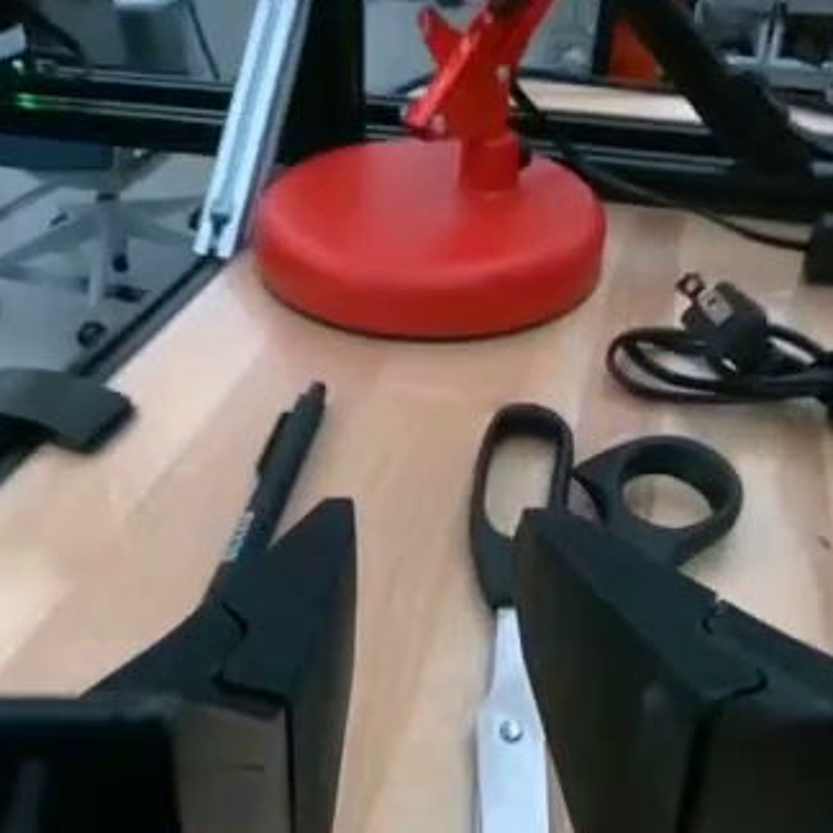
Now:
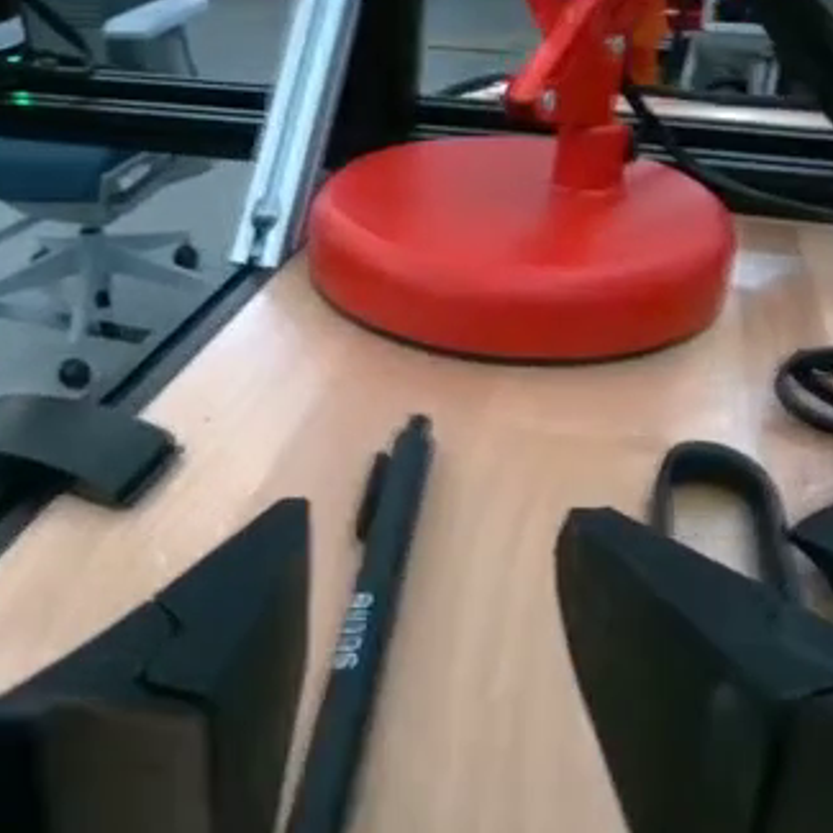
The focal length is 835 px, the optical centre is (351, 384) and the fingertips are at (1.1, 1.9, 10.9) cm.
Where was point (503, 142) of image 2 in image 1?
[425, 147]
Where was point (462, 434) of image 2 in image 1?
[353, 397]
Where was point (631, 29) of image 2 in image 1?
[516, 58]
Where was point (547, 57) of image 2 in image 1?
[442, 86]
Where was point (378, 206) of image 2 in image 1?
[310, 208]
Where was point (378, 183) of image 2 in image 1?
[312, 187]
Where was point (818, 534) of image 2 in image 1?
[591, 473]
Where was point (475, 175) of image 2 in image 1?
[396, 178]
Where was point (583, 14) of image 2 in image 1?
[469, 50]
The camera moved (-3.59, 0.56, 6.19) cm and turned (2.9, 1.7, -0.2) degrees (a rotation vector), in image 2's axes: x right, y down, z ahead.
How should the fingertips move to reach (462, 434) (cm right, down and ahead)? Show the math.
Same point in image 1: (353, 397)
Lens distortion: small
Corrected for the turn = (353, 397) rotated by (-2.9, -1.7, 0.2) degrees = (328, 439)
Shift in x = 328 − 462 = -134 px
Pixels from centre = 328 − 351 = -23 px
Depth = (focal length × move right − pixels from centre × move ahead) ÷ shift = (835 × (-3.59) − (-23) × 6.19) ÷ (-134) = (-2997.65 − (-142.37)) ÷ (-134) = -2855.28 ÷ (-134) = 21.3 cm
Right of the camera = (x − centre x) × depth ÷ focal length = (462 − 351) × 21.3 ÷ 835 = 2.8 cm
Down from the camera = (y − centre y) × depth ÷ focal length = (434 − 384) × 21.3 ÷ 835 = 1.3 cm
From the fingertips = (right, down, depth) − fingertips = (2.8, 1.3, 21.3) − (1.1, 1.9, 10.9) = (1.7, -0.6, 10.4) cm
If I closed now, would that point be between the fingertips? no
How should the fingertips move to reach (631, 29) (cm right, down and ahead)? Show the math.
Same point in image 1: (516, 58)
Lens distortion: small
Corrected for the turn = (516, 58) rotated by (-2.9, -1.7, 0.2) degrees = (489, 108)
Shift in x = 489 − 631 = -142 px
Pixels from centre = 489 − 351 = 138 px
Depth = (focal length × move right − pixels from centre × move ahead) ÷ shift = (835 × (-3.59) − 138 × 6.19) ÷ (-142) = (-2997.65 − 854.22) ÷ (-142) = -3851.87 ÷ (-142) = 27.1 cm
Right of the camera = (x − centre x) × depth ÷ focal length = (631 − 351) × 27.1 ÷ 835 = 9.1 cm
Down from the camera = (y − centre y) × depth ÷ focal length = (29 − 384) × 27.1 ÷ 835 = -11.5 cm
From the fingertips = (right, down, depth) − fingertips = (9.1, -11.5, 27.1) − (1.1, 1.9, 10.9) = (8.0, -13.4, 16.2) cm
If I closed now, would that point be between the fingertips? no
